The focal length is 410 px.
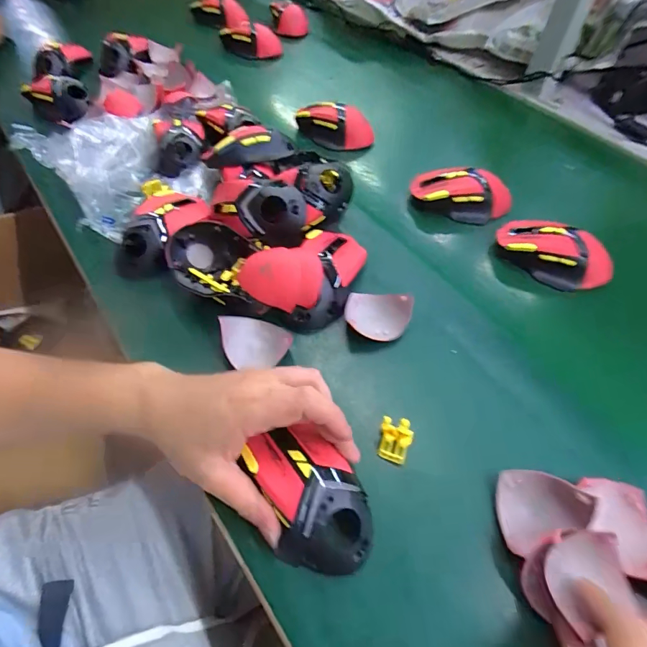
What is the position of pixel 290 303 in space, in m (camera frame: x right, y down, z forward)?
(-0.031, -0.018, 0.377)

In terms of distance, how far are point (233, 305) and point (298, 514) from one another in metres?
0.21

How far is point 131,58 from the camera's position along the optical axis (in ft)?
2.27

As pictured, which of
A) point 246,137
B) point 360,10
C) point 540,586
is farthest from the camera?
point 360,10

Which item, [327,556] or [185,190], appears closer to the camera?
[327,556]

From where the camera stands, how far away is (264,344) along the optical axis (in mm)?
376

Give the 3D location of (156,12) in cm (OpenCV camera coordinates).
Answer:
(-38.4, -71.4, 93.7)

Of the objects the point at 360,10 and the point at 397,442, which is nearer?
the point at 397,442

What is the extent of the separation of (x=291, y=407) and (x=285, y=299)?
5.24 inches

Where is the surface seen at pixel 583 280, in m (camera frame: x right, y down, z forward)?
(0.275, -0.046, 0.432)

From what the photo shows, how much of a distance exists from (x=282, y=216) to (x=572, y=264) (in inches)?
11.91

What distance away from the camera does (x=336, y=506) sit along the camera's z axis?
0.897ft

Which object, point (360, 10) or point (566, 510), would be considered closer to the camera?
point (566, 510)

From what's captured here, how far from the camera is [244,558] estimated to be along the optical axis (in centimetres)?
28.6

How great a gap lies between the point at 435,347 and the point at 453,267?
110 millimetres

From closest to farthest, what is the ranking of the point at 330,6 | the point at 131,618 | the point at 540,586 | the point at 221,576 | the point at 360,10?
the point at 540,586 → the point at 131,618 → the point at 221,576 → the point at 360,10 → the point at 330,6

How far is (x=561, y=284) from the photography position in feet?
1.44

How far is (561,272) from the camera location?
0.43 m

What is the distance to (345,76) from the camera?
0.72 m

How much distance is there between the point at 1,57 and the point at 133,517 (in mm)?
855

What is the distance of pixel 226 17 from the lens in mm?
826

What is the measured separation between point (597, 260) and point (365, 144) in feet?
1.08

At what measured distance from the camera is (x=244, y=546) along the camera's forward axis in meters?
0.29
